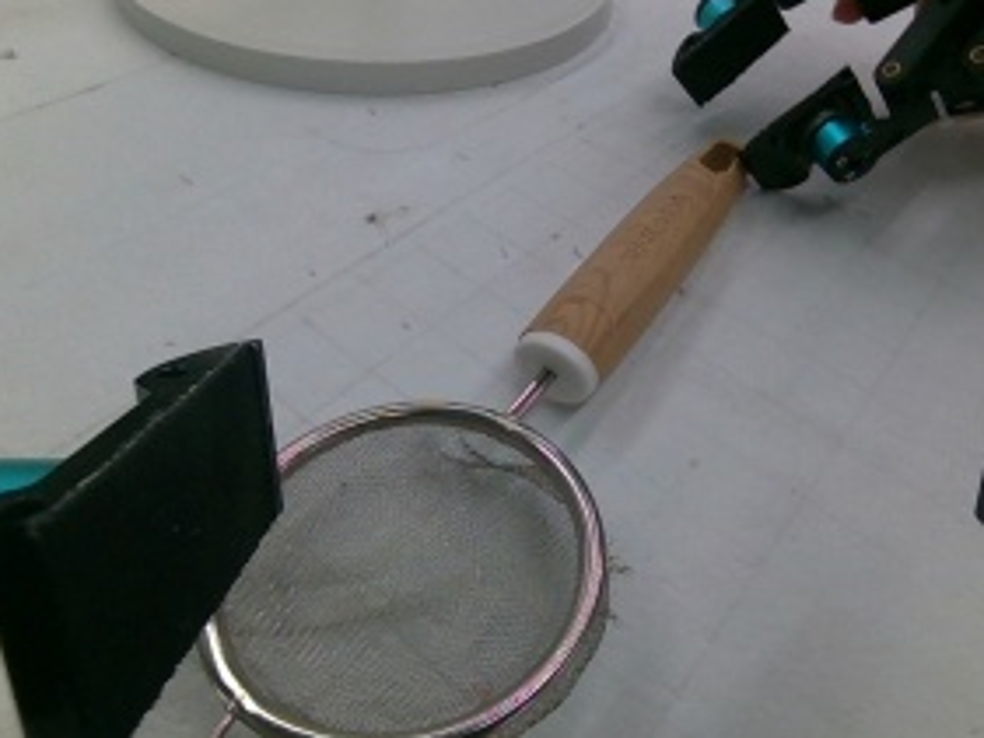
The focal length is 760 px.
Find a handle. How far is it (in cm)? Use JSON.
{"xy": [607, 302], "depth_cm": 17.7}
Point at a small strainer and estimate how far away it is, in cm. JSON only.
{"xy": [400, 638], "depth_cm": 13.8}
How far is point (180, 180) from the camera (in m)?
0.222
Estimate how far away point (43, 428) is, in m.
0.160
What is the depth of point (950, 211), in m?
0.259
